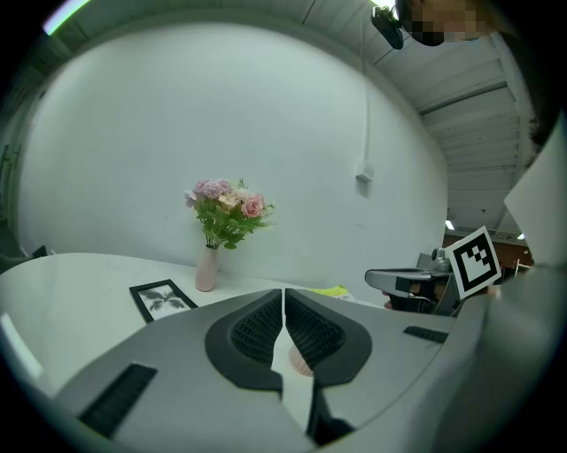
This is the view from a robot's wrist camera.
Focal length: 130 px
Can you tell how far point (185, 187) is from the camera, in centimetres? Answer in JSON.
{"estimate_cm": 41}
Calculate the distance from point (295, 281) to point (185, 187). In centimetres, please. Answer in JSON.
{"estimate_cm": 59}
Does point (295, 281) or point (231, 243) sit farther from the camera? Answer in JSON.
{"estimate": "point (295, 281)"}
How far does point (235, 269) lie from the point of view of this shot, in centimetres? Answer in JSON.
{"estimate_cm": 50}
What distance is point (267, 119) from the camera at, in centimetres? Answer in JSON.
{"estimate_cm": 46}
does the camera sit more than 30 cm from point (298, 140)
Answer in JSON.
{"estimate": true}
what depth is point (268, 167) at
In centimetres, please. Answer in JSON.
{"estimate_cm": 49}
